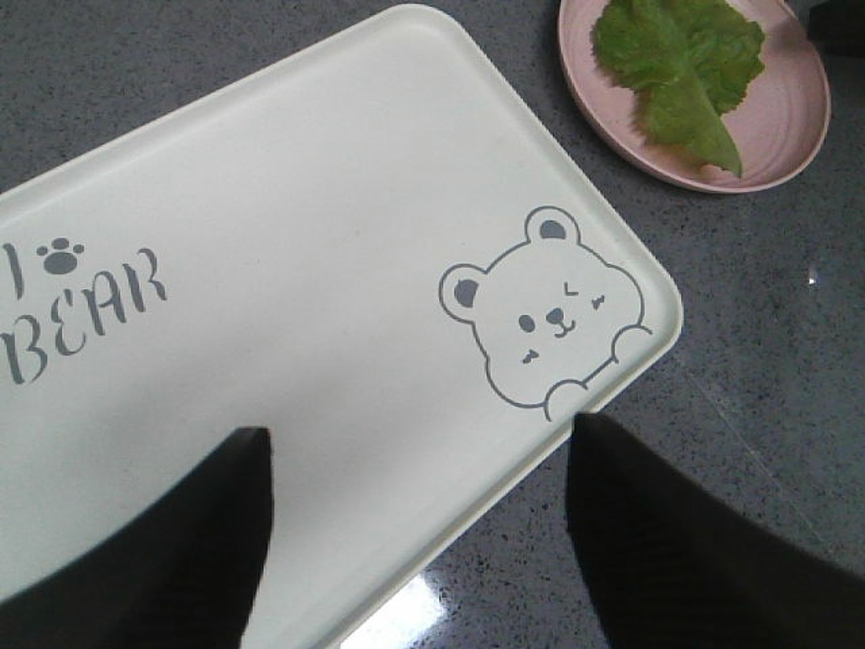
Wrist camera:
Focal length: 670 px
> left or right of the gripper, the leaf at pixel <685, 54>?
Right
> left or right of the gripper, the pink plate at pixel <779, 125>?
Right
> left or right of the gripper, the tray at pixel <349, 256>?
Left
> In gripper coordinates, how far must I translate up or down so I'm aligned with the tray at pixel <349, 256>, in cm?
Down by 4.3 cm
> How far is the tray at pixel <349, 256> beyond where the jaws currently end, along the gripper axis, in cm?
25.2 cm
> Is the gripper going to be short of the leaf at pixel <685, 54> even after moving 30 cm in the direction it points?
Yes
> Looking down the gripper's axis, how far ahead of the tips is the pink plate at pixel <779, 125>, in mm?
370 mm
